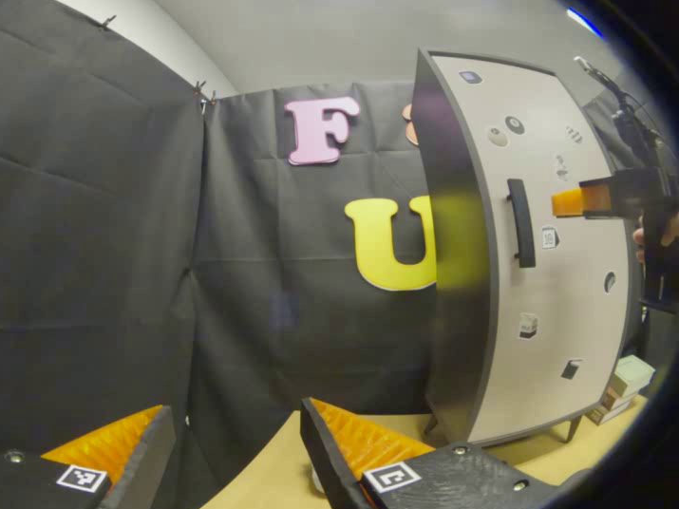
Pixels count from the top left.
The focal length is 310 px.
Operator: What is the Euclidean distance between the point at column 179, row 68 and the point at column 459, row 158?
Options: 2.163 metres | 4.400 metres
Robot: 2.163 metres
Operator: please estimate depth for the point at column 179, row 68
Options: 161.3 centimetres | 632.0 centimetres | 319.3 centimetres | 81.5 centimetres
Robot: 161.3 centimetres
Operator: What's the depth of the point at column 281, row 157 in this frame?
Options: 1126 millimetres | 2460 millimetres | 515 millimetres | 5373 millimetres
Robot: 1126 millimetres
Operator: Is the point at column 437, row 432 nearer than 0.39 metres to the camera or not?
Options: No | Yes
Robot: No
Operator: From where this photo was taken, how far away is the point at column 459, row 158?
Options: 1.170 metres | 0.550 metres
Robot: 0.550 metres
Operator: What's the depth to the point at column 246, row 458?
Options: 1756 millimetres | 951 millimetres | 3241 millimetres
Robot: 951 millimetres
